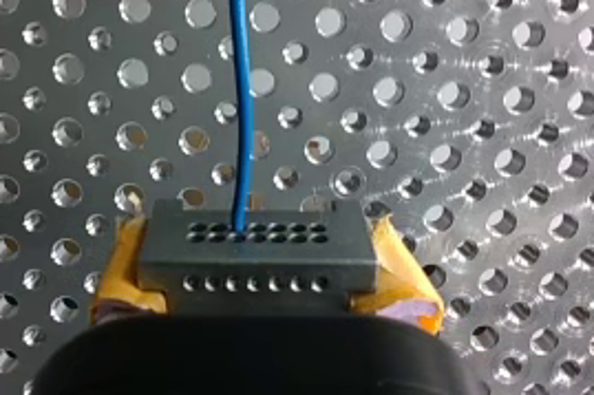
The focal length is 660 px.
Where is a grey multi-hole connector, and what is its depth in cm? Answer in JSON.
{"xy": [288, 268], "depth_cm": 10.8}
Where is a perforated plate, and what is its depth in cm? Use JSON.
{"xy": [480, 1], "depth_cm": 20.2}
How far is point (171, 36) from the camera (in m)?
0.206
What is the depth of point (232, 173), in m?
0.213
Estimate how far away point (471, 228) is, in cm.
21.6
